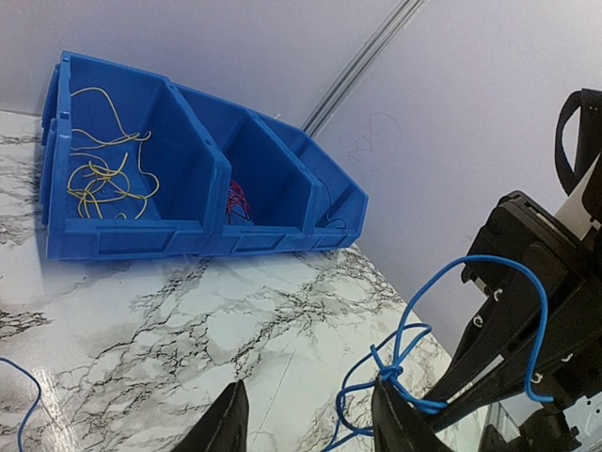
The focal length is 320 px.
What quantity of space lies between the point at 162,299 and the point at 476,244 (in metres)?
0.258

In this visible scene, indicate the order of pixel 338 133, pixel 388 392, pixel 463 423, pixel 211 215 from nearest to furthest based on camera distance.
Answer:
pixel 388 392 < pixel 211 215 < pixel 463 423 < pixel 338 133

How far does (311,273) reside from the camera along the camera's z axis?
0.462m

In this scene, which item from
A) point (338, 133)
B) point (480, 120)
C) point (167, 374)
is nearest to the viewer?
point (167, 374)

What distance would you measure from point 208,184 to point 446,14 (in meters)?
0.675

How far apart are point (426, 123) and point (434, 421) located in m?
0.640

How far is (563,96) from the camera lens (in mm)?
439

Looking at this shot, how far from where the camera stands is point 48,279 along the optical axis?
0.657 ft

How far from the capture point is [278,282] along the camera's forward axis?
400 mm

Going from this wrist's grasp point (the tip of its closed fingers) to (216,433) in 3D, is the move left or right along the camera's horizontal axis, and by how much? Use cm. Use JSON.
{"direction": "left", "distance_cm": 2.2}

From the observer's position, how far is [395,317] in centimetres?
51.5

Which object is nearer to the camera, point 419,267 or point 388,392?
point 388,392

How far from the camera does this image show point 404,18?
0.614 m

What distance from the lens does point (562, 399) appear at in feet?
0.336

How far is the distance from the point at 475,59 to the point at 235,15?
486 mm

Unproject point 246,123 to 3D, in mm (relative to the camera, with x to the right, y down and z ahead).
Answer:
(-95, -171, 476)

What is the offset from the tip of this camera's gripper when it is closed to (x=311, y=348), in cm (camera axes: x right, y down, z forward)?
(0.4, 7.8, 24.9)

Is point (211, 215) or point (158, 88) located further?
point (158, 88)

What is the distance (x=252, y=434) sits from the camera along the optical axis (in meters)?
0.220

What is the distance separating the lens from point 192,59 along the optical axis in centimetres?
44.7

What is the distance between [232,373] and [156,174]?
0.242 m

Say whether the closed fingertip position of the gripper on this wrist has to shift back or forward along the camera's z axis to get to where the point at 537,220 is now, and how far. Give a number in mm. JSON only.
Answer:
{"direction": "forward", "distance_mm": 20}

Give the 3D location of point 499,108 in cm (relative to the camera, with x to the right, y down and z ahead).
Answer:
(38.5, -24.6, 52.1)

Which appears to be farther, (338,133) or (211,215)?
(338,133)

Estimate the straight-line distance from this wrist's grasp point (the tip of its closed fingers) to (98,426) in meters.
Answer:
0.170

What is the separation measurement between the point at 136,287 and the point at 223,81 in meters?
0.417

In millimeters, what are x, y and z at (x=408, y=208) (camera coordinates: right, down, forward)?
(213, -49, 640)
